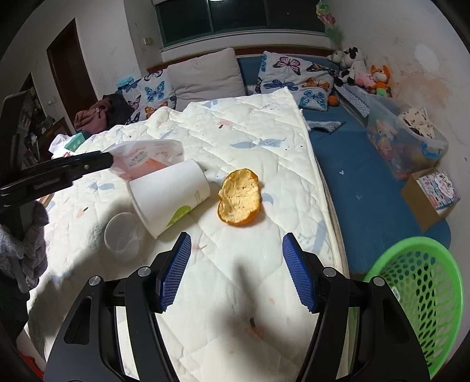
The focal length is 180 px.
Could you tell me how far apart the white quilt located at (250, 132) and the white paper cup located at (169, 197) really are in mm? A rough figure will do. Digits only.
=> 211
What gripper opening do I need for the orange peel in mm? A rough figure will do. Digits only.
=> 50
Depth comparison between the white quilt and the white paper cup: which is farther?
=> white quilt
